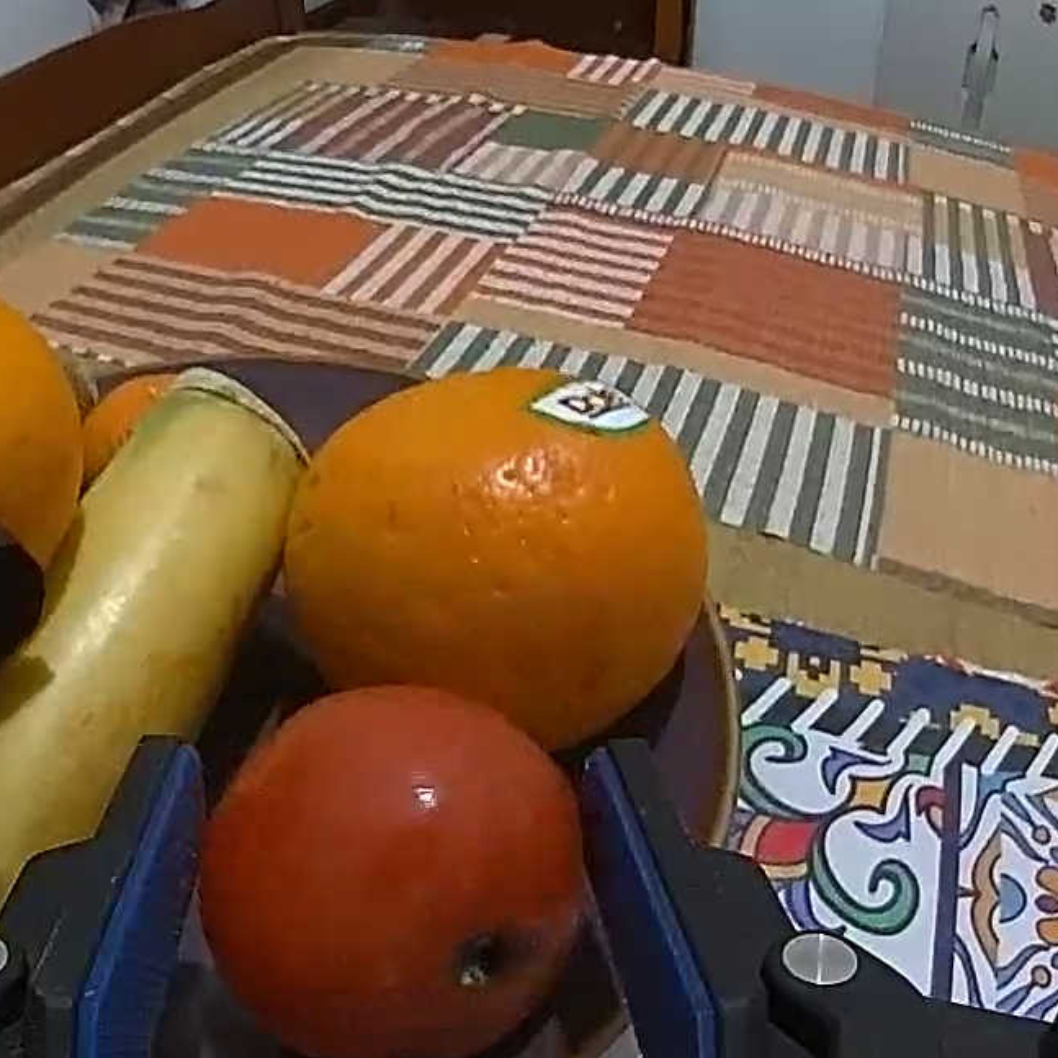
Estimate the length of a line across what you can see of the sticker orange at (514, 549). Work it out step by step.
Physical span ≈ 6.3 cm
Endpoints: (300, 486), (703, 606)
Apparent span = √((703 − 300)² + (606 − 486)²) = 420 px
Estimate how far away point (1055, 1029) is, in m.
0.064
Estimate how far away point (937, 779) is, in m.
0.167
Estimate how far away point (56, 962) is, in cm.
7.8
